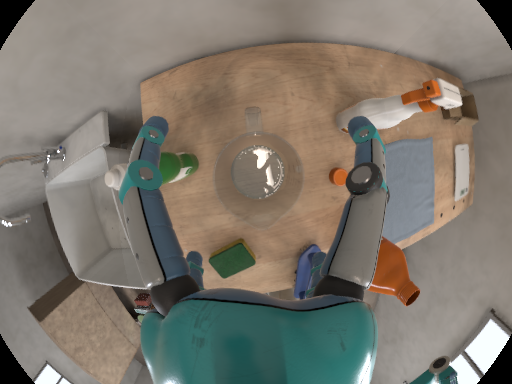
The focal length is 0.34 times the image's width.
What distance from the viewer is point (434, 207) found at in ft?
1.24

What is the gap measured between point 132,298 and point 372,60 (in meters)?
2.76

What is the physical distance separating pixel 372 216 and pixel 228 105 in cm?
36.3

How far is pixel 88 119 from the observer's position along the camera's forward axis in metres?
0.35

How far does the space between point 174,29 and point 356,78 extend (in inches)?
16.29

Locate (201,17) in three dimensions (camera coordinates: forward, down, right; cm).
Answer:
(18.5, -29.8, -9.3)

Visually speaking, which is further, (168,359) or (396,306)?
(396,306)

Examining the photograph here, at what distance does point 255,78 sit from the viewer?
328 millimetres

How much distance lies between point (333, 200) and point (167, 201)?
1.267 feet

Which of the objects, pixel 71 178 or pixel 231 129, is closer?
pixel 231 129

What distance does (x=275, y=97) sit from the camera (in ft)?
1.10

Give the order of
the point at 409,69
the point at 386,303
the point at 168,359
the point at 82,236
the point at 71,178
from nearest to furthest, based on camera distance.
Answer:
the point at 168,359 → the point at 409,69 → the point at 71,178 → the point at 82,236 → the point at 386,303

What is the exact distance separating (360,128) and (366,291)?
7.130 ft

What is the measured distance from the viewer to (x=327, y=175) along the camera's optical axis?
36.8 cm

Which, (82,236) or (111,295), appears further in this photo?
(111,295)

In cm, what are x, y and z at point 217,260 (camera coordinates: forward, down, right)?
(37.1, 15.5, -8.7)

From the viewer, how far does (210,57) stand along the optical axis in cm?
31.5

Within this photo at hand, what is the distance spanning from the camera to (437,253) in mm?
715

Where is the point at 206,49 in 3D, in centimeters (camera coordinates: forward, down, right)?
(29.0, -31.5, -10.9)

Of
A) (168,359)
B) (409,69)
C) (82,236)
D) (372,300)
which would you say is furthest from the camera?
(372,300)

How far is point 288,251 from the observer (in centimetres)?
40.2

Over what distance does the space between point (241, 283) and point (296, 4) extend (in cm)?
63.0

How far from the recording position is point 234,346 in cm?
2.2
